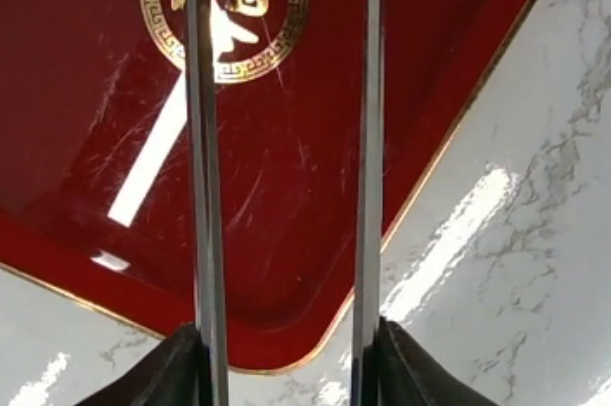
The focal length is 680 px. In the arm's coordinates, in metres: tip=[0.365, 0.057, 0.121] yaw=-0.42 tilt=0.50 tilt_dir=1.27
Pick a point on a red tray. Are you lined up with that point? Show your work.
Red tray: at (44, 144)
Spot straight below the gripper: (310, 197)
Gap right in the image: about -0.098 m
Gap up in the image: about 0.020 m
Image right, in the arm's axes = (cos(yaw), sin(yaw)) = (cos(-0.42), sin(-0.42)) = (0.913, -0.408)
Image up, in the arm's axes = (-sin(yaw), cos(yaw)) = (0.408, 0.913)
Move = gap right * image right + gap up * image up = -0.098 * (0.913, -0.408) + 0.020 * (0.408, 0.913) = (-0.081, 0.058) m
New position = tip + move = (0.365, 0.057) + (-0.081, 0.058) = (0.284, 0.115) m
Length of the move = sqrt((-0.081)^2 + 0.058^2) = 0.100 m
Lined up (within 0.02 m)? 0.100 >= 0.02, so no
